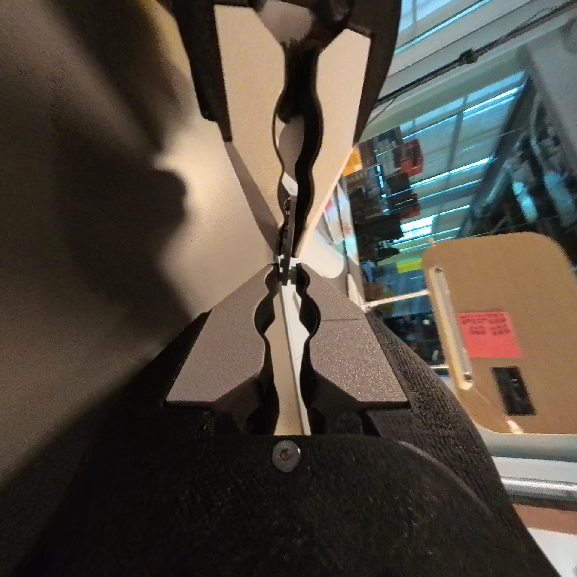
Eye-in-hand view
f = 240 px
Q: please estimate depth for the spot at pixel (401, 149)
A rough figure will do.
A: 363 cm
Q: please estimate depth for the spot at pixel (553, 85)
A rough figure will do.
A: 233 cm
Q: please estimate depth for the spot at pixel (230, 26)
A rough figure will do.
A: 9 cm
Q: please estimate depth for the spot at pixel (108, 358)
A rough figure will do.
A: 9 cm
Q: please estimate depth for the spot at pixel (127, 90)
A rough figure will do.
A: 12 cm
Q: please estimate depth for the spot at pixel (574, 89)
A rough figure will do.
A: 225 cm
